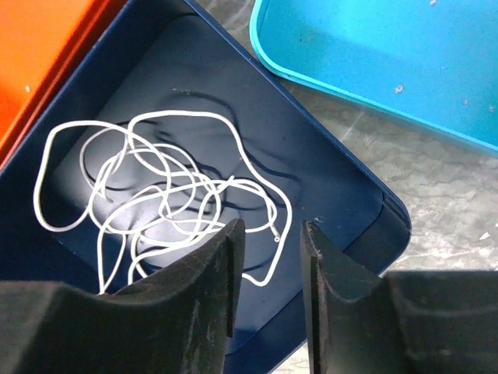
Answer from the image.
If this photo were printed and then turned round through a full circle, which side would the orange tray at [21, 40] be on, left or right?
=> left
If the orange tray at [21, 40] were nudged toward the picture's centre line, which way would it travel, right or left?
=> right
